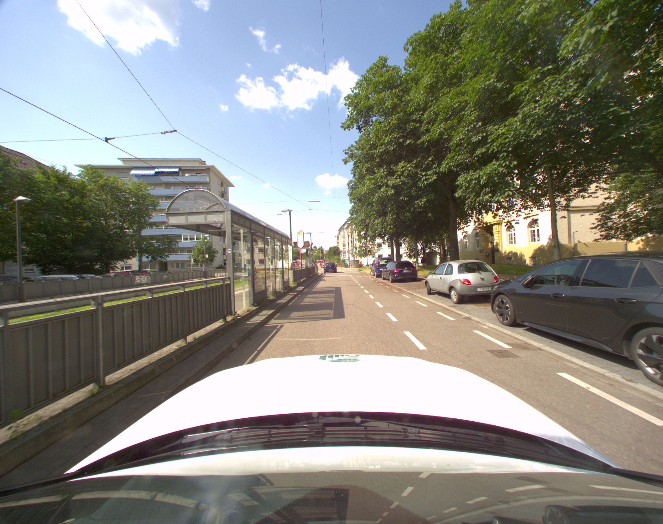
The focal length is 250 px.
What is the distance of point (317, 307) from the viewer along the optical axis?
8347mm

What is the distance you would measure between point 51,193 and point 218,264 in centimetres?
3395

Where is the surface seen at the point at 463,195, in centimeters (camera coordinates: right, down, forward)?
(521, -261, 1012)

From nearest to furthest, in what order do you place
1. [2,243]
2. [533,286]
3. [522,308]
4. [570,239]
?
1. [533,286]
2. [522,308]
3. [2,243]
4. [570,239]

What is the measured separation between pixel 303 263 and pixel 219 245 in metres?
44.5

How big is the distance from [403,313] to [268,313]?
3.88 metres

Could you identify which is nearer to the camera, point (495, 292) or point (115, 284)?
point (495, 292)

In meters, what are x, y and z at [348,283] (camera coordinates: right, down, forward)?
(0.88, 1.61, 17.38)

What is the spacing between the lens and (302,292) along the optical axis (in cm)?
1266

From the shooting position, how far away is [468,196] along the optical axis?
10563 millimetres

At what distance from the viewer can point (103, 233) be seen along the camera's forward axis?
983 inches

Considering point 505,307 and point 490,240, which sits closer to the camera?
point 505,307

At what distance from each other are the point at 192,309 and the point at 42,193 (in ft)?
92.0

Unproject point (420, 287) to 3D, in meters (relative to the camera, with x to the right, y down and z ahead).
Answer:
(4.48, 1.43, 13.18)

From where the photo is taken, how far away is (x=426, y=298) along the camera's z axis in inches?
388

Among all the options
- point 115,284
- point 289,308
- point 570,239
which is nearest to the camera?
point 289,308

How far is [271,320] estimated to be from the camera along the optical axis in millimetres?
6606

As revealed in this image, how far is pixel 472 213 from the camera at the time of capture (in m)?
16.8

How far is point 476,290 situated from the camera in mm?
8028

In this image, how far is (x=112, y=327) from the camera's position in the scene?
272cm

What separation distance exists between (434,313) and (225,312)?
18.1ft

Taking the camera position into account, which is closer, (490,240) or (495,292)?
(495,292)

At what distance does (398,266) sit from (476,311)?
9.64 meters
